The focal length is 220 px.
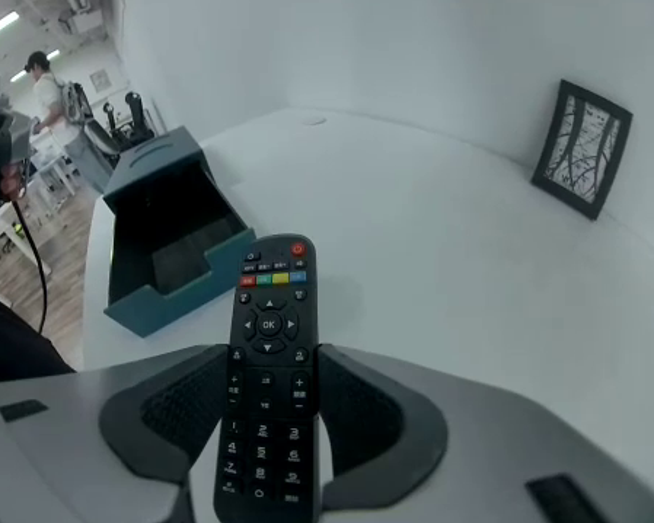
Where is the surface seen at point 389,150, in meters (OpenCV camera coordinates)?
(0.107, -0.174, 0.334)

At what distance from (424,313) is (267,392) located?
0.412 ft

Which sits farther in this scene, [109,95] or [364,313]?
[109,95]

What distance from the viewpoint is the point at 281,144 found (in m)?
0.379

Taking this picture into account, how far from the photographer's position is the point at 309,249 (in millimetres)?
122

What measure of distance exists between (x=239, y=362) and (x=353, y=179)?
254 mm

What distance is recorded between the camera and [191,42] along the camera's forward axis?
68.0 cm

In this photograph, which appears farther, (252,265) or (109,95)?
(109,95)

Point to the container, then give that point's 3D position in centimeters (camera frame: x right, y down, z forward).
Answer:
(165, 233), at (-21.5, -3.4, 24.3)

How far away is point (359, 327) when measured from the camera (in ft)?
0.536

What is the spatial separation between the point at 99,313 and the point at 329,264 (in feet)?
0.814

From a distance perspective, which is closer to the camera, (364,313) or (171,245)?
(364,313)

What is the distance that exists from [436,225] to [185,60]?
160.6 centimetres

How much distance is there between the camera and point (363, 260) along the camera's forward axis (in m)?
0.201

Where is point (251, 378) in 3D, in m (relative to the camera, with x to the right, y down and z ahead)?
(-0.034, 0.057, 0.097)

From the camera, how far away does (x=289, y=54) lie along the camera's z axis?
45.1 centimetres

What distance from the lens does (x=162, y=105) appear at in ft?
5.782

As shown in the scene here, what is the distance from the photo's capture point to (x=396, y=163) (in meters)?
0.306

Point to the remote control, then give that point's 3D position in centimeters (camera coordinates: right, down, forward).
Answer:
(270, 299), at (-2.8, 2.0, 10.9)
